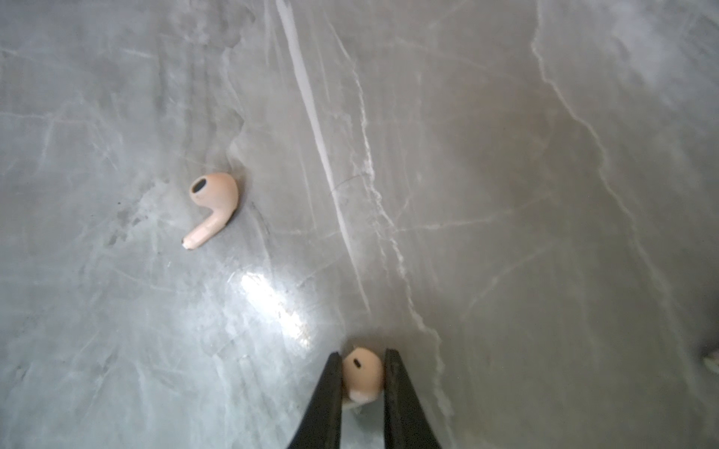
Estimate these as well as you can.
The surface at (595, 153) is at a depth of 3.7in.
Seen from the camera, the surface at (285, 433) lies at a depth of 4.0in.
The scene depth at the surface at (137, 432) is 4.2in.
The distance from the surface at (137, 432) to the surface at (114, 408) is 0.6in.
Taking depth into account, the surface at (595, 153) and the surface at (476, 127) are 1.7in apart.
